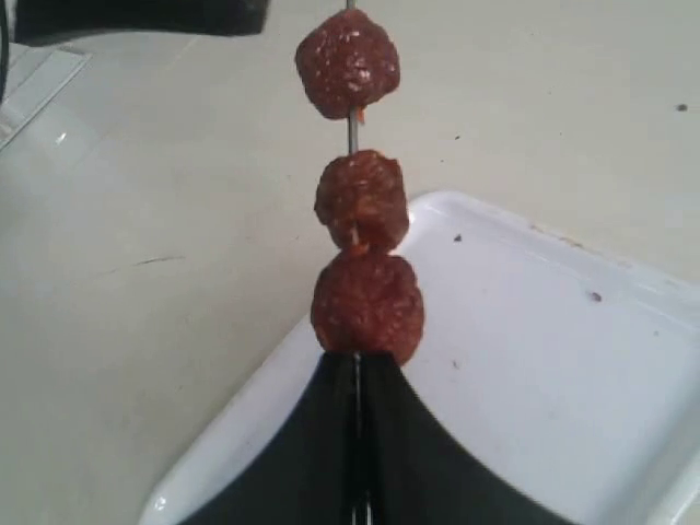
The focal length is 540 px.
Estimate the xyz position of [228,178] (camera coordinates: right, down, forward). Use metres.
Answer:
(-0.106, -0.055, 0.475)

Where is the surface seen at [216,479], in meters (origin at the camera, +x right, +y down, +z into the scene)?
(-0.070, 0.125, 0.286)

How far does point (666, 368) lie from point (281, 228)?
0.257 metres

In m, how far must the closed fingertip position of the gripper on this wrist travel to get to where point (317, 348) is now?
0.183

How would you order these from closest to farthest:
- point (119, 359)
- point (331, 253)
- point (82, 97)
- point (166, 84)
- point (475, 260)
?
point (475, 260), point (331, 253), point (119, 359), point (166, 84), point (82, 97)

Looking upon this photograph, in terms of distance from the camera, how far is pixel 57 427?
39.4 centimetres

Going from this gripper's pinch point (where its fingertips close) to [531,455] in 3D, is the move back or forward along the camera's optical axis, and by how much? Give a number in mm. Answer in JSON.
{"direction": "forward", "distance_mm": 92}

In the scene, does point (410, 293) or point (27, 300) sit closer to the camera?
point (410, 293)

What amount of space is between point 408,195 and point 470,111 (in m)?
0.072

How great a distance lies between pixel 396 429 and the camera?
3.31 inches

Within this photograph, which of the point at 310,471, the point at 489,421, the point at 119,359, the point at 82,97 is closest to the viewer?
the point at 310,471

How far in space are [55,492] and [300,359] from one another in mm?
198

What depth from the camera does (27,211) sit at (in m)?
0.706

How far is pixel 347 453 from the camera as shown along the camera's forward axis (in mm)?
89

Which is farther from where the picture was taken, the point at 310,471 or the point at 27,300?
the point at 27,300

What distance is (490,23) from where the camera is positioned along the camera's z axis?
1.320 feet

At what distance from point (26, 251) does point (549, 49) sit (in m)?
0.589

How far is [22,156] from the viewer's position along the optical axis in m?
0.880

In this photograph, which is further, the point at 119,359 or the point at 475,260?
the point at 119,359

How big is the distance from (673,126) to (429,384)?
173 millimetres

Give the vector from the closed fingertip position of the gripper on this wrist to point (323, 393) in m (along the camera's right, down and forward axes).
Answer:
(-0.006, -0.007, -0.024)

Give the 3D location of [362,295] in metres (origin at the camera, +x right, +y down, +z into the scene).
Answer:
(0.003, 0.011, 0.110)

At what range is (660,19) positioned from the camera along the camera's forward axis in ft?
1.029

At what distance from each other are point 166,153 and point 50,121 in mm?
460

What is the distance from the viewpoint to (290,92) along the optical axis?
50.8 cm

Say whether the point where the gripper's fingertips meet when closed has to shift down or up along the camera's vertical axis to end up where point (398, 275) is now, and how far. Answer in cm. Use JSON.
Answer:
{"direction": "up", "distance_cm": 2.7}

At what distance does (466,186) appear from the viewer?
1.041ft
